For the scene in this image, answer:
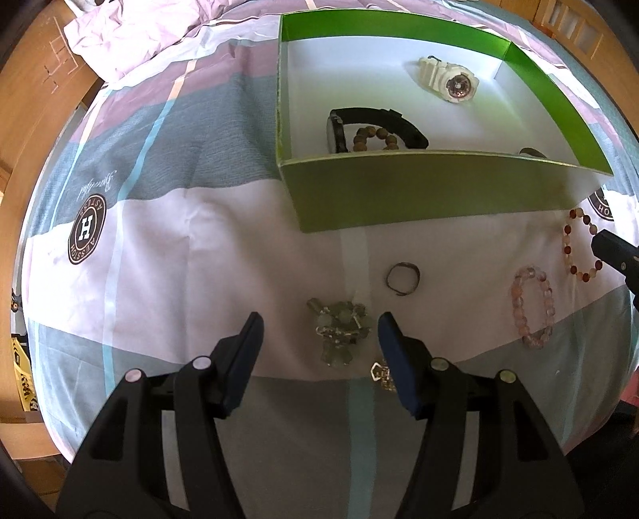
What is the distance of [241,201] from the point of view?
16.7 centimetres

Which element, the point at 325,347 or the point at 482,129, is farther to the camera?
the point at 482,129

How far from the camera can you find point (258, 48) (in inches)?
9.51

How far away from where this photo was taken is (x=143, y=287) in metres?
0.15

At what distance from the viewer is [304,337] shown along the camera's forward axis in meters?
0.14

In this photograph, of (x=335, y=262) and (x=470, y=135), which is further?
(x=470, y=135)

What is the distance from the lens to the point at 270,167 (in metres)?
0.17

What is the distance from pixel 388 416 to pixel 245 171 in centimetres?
19.7

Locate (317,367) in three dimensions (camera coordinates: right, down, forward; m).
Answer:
(-0.001, 0.066, 0.133)

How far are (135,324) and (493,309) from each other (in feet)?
0.85

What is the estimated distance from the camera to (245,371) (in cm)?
8.5

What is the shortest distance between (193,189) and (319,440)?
0.20m

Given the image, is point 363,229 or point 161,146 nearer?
point 363,229

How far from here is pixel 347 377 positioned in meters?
0.13

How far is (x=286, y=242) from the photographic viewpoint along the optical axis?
6.15 inches

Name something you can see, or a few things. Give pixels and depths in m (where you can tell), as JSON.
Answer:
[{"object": "dark ring", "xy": [402, 277]}, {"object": "gold charm", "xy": [380, 375], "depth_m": 0.129}, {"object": "green bead trinket", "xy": [340, 331], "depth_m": 0.134}, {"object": "pink bead bracelet", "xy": [533, 311]}]

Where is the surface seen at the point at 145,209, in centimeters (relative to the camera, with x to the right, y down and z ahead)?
(-15.1, -3.9, 17.3)

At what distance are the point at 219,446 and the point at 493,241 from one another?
19.3 cm
